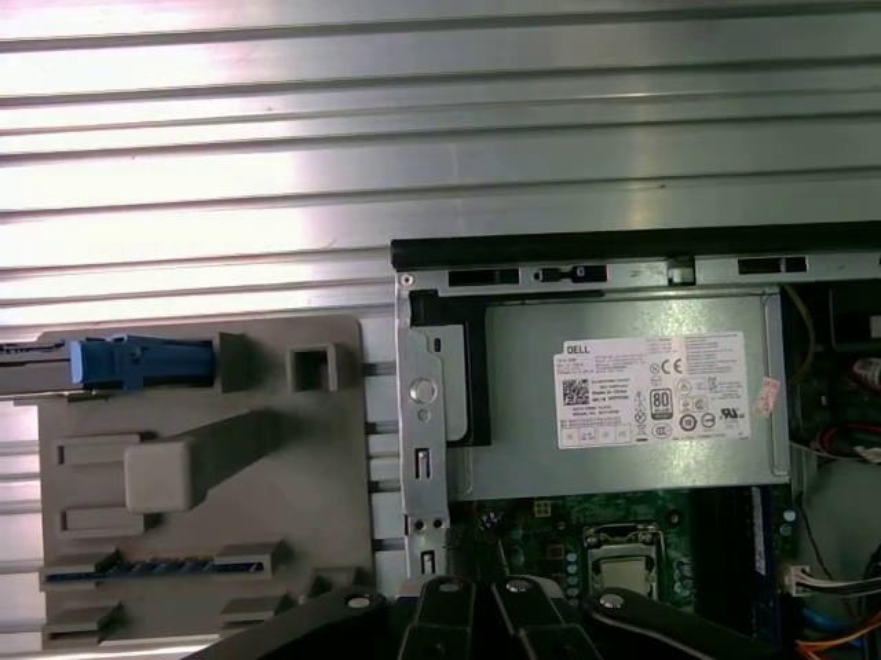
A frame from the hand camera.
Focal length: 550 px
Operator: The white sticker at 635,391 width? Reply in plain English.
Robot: Close to 0.04 m.
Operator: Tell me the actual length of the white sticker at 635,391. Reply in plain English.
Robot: Roughly 0.08 m at its longest.
